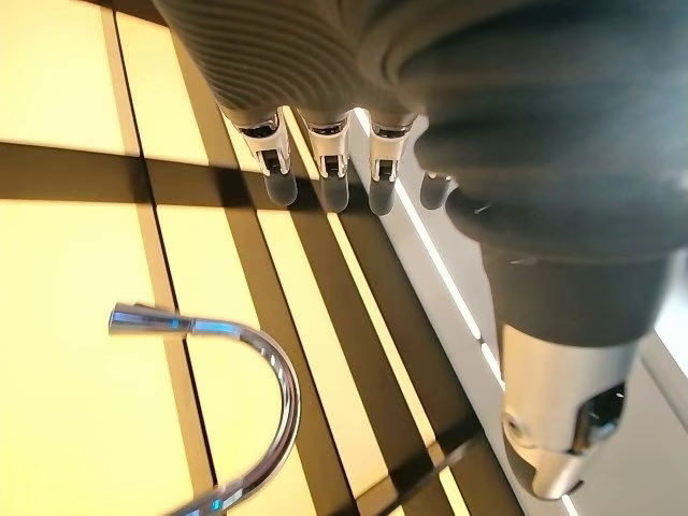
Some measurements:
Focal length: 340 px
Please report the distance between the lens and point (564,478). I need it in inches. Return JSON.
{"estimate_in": 6.5}
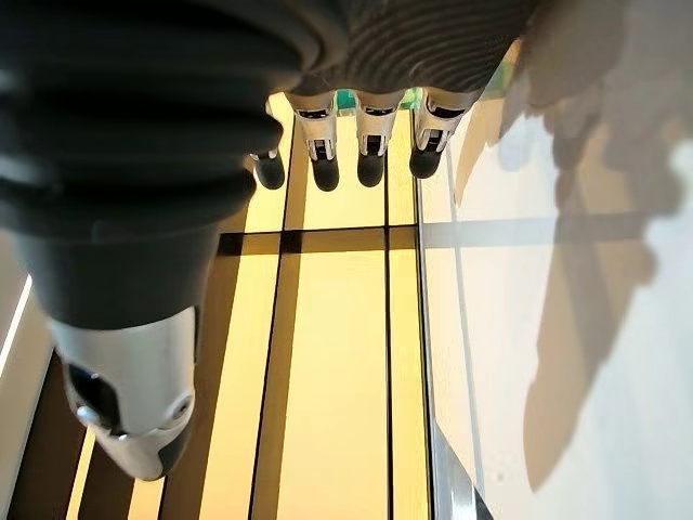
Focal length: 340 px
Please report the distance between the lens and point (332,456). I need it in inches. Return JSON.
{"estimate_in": 24.2}
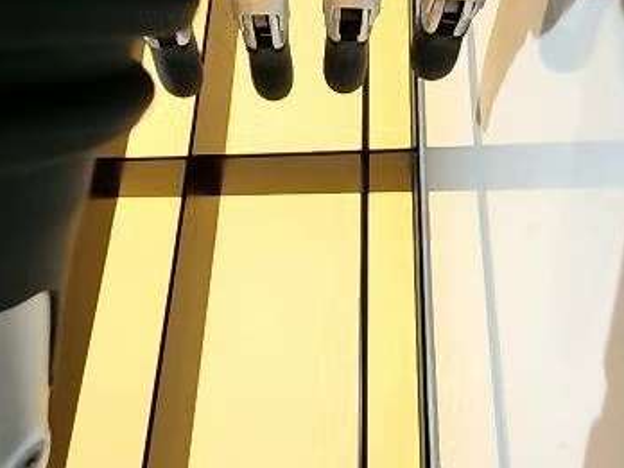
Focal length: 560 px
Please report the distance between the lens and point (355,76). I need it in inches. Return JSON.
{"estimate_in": 6.9}
